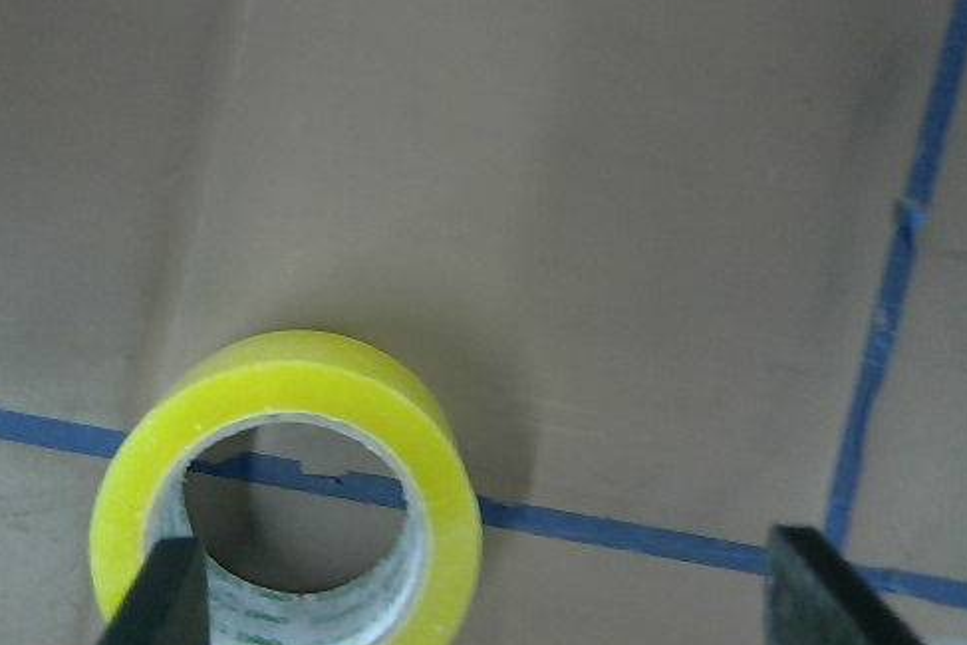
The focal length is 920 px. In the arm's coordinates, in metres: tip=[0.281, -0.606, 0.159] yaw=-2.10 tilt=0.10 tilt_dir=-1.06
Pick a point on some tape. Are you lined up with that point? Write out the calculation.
Tape: at (364, 638)
Going straight down, the gripper lands at: (436, 426)
Offset right in the picture ≈ -0.023 m
Offset up in the picture ≈ -0.066 m
Picture right, in the arm's axes = (cos(yaw), sin(yaw)) = (cos(-2.10), sin(-2.10)) = (-0.505, -0.863)
Picture up, in the arm's axes = (-sin(yaw), cos(yaw)) = (0.863, -0.505)
Move = offset right × picture right + offset up × picture up = -0.023 × (-0.505, -0.863) + (-0.066) × (0.863, -0.505) = (-0.045, 0.053) m
Target = tip + move = (0.281, -0.606) + (-0.045, 0.053) = (0.236, -0.553) m
Length of the move = √((-0.045)² + 0.053²) = 0.070 m
Lined up (within 0.02 m)? 0.070 ≥ 0.02, so no
